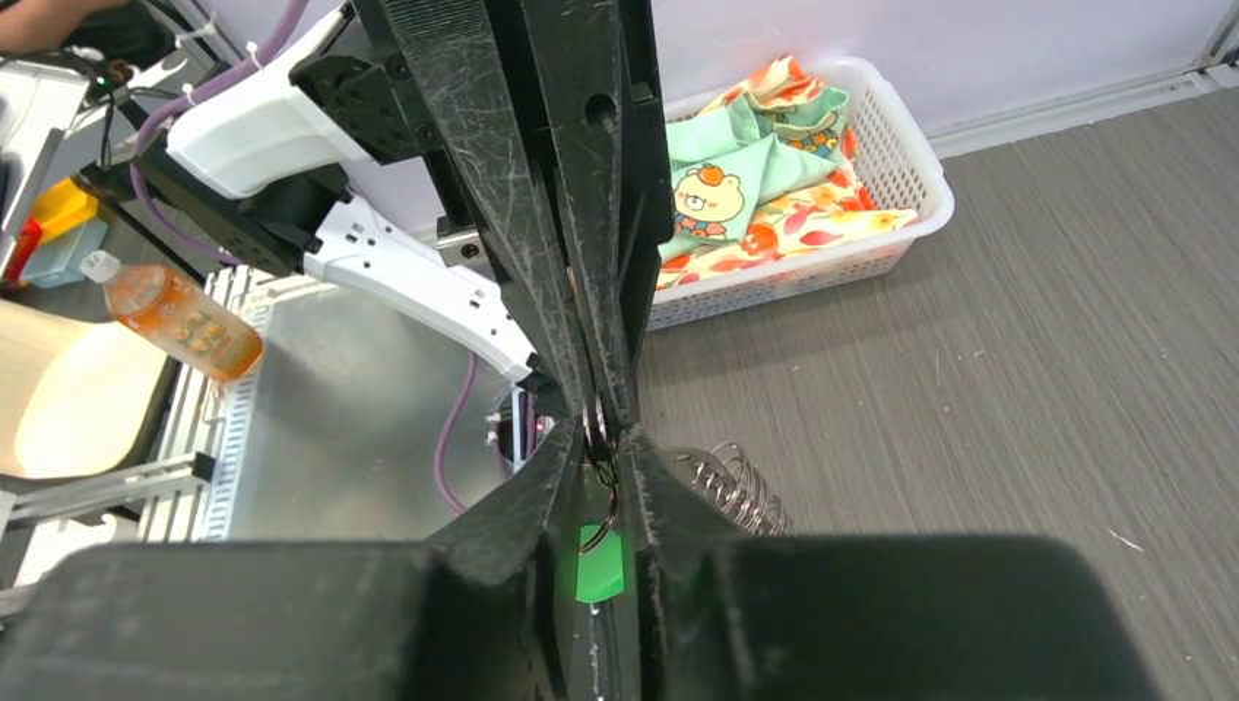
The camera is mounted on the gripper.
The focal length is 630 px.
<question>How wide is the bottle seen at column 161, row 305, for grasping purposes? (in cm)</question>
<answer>Approximately 8 centimeters.</answer>
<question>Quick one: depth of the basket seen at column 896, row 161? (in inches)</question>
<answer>The camera is 25 inches from the basket seen at column 896, row 161.</answer>
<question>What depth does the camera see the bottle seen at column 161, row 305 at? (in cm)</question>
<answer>About 67 centimeters from the camera.</answer>
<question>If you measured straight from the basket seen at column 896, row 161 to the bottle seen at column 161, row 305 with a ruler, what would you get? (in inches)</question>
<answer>Estimated: 31 inches.</answer>
